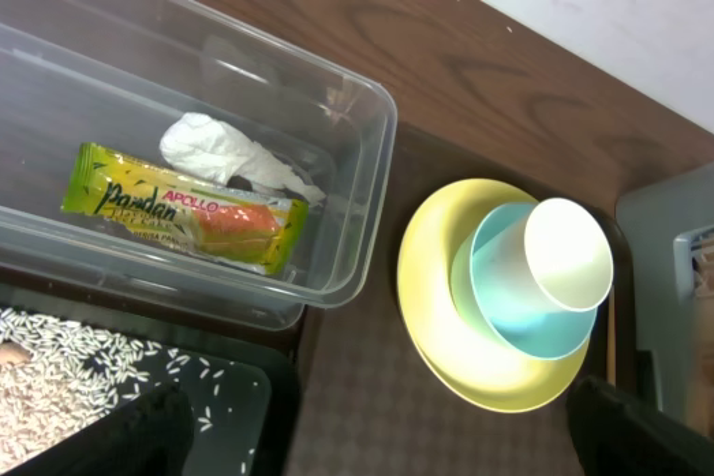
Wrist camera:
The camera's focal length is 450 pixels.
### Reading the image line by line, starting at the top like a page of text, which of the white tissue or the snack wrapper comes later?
the snack wrapper

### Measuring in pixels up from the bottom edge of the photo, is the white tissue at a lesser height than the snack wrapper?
no

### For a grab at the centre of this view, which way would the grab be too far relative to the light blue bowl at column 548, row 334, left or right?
left

